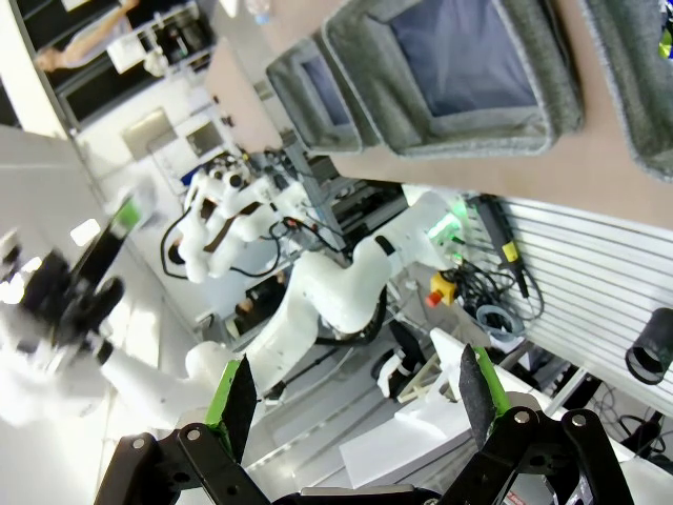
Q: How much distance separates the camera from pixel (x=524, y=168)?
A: That's 0.43 metres.
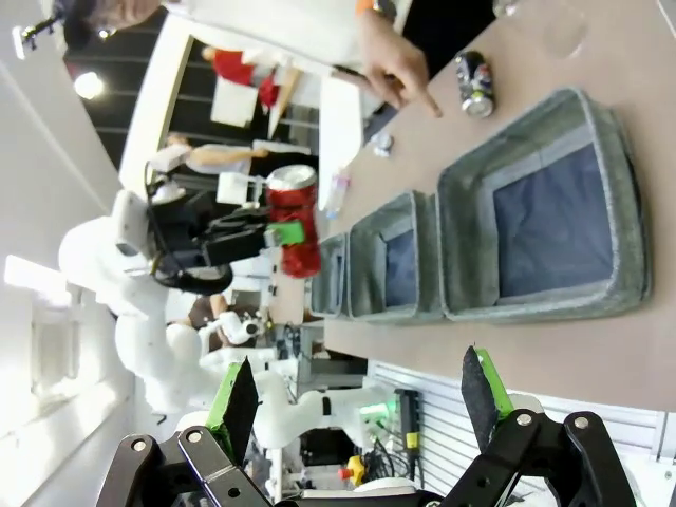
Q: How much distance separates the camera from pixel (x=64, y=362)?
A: That's 2.76 metres.
